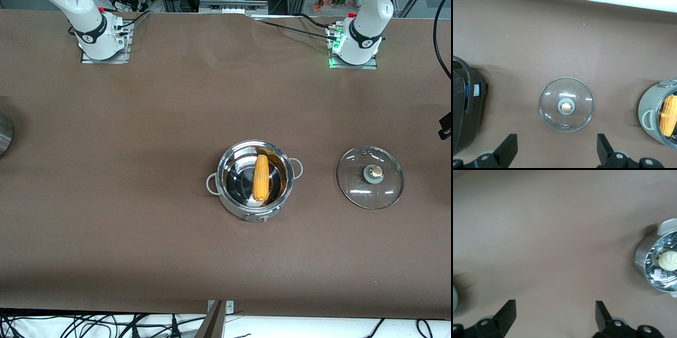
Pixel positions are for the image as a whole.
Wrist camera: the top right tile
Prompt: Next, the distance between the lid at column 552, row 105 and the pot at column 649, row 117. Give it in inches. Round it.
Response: Between the lid at column 552, row 105 and the pot at column 649, row 117, the distance is 15 in.

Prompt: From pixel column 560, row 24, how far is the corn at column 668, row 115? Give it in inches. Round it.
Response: As the crow flies, pixel column 560, row 24 to the corn at column 668, row 115 is 22 in.

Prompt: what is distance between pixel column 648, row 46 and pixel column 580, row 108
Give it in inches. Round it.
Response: As the crow flies, pixel column 648, row 46 to pixel column 580, row 108 is 15 in.

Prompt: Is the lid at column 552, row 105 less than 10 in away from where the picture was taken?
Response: No.

